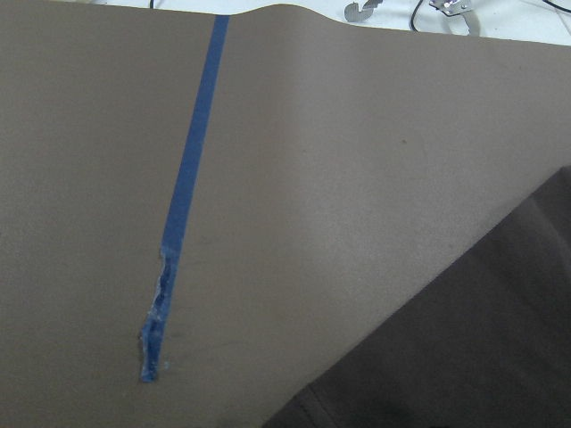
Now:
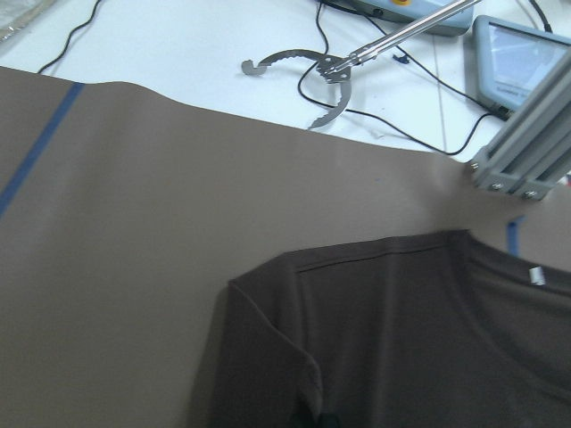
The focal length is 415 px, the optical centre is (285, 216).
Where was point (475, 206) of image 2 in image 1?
out of view
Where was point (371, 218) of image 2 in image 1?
out of view
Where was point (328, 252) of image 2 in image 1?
out of view
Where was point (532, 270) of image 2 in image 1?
out of view
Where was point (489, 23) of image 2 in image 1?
out of view
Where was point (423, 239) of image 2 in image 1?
out of view
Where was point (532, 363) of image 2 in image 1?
out of view
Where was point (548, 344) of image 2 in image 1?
out of view
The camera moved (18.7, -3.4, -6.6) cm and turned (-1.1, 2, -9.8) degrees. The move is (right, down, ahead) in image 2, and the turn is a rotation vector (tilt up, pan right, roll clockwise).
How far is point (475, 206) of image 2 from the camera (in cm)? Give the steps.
Match in image 1: out of view, so can't triangulate
Depth by eye ≈ 37.8 cm
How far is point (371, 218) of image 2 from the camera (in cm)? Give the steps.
Match in image 1: out of view, so can't triangulate
Depth by eye ≈ 35.3 cm
